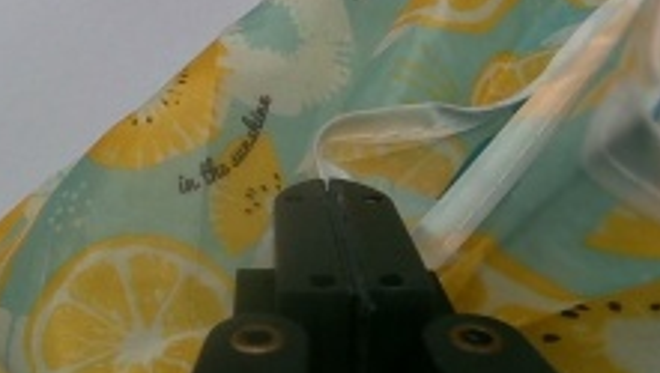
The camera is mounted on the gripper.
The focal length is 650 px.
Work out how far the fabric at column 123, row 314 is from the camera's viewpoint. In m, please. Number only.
0.157
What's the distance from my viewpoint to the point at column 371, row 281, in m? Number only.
0.082
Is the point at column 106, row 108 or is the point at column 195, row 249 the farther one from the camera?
point at column 106, row 108
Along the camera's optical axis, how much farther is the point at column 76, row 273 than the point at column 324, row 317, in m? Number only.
0.073
